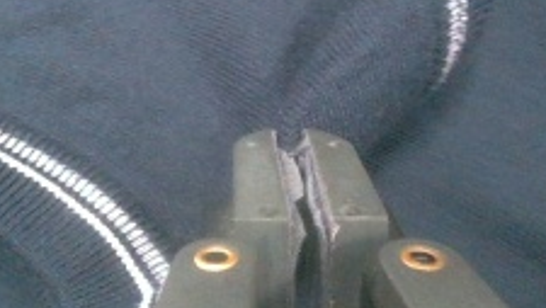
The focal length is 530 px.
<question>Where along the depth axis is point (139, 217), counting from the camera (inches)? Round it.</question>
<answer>Approx. 4 inches</answer>
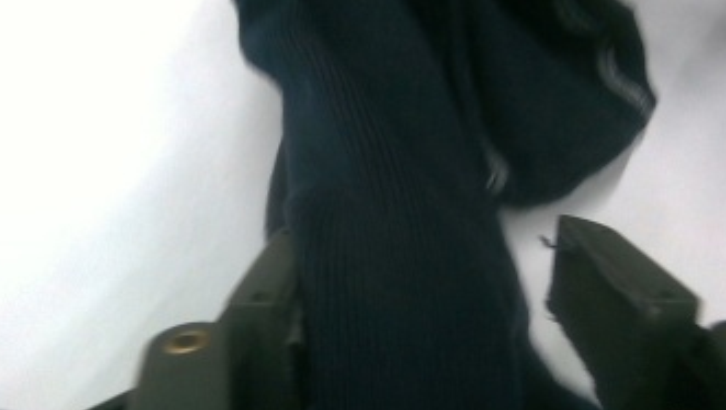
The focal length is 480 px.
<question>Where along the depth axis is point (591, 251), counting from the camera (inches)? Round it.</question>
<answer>Approx. 3 inches</answer>
